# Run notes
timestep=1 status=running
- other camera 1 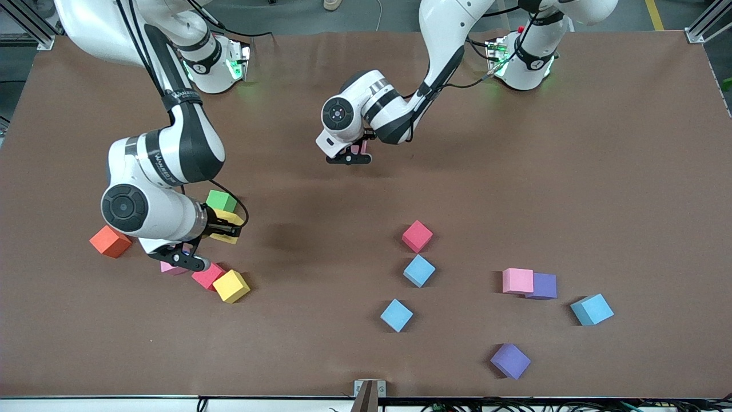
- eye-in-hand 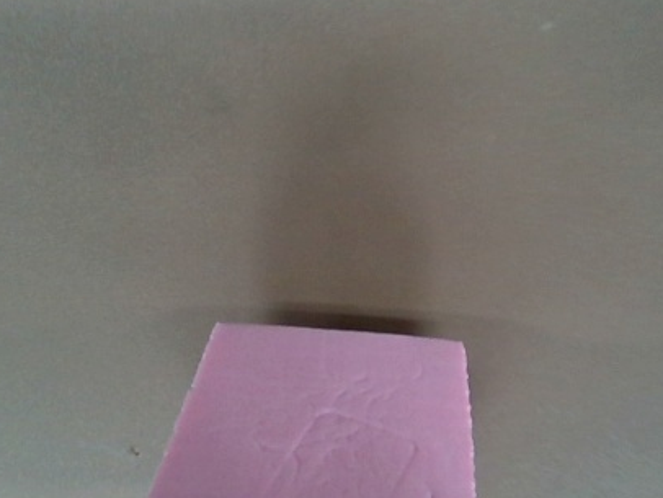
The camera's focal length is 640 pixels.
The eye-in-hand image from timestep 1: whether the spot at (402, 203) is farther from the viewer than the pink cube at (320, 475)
Yes
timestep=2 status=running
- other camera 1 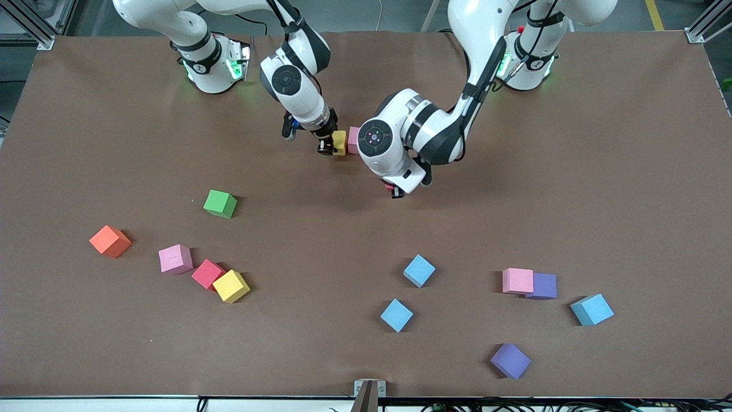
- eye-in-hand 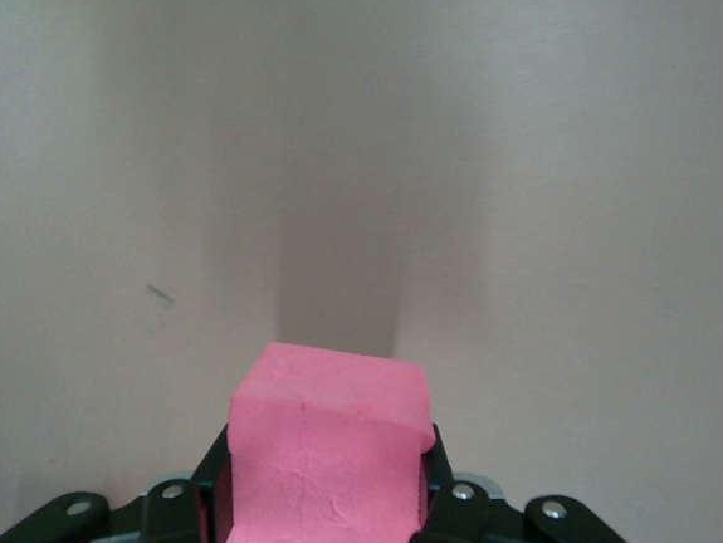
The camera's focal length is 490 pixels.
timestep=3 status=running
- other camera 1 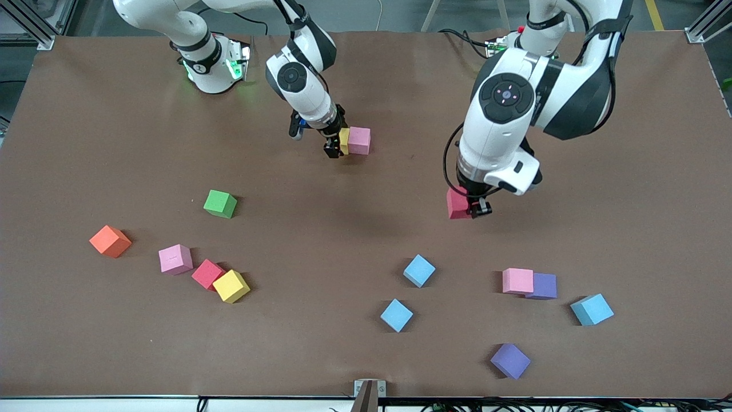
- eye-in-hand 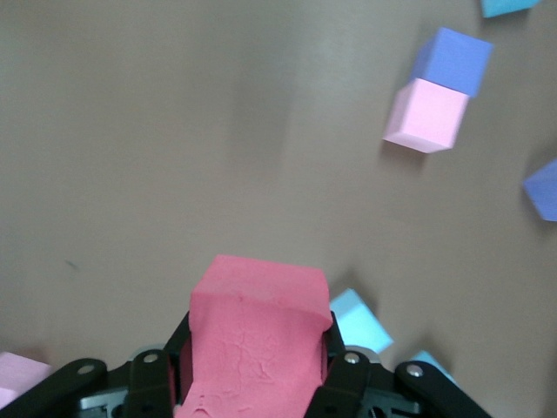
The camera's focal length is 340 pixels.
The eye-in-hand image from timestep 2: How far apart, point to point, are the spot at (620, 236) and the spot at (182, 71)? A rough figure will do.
I'd say 25 centimeters.
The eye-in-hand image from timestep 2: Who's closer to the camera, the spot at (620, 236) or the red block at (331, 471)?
The red block at (331, 471) is closest.
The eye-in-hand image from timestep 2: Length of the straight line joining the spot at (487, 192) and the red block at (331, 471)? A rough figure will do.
Close to 16 centimeters.
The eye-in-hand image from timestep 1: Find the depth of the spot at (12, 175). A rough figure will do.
It's 17 centimeters away.
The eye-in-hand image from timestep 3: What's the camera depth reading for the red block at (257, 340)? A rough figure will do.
The camera is 14 centimeters from the red block at (257, 340).
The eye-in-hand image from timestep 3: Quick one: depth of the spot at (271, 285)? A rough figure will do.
Roughly 15 centimeters from the viewpoint.
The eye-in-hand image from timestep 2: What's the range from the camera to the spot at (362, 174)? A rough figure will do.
Roughly 26 centimeters.
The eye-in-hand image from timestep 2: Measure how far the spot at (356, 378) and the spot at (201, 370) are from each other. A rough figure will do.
Close to 14 centimeters.
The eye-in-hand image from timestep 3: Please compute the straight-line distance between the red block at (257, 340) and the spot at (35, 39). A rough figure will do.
I'd say 48 centimeters.
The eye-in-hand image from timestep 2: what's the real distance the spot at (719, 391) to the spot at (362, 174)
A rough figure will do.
Best guess: 20 centimeters.
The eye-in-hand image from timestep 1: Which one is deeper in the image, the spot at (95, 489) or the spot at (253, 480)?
The spot at (95, 489) is the farther one.
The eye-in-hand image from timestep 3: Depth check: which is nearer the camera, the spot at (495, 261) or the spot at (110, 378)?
The spot at (110, 378), by the look of it.
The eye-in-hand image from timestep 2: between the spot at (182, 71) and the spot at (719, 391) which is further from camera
The spot at (182, 71), it's more distant.
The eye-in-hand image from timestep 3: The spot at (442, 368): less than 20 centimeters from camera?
No
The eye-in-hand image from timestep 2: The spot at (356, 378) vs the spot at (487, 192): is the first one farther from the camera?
No
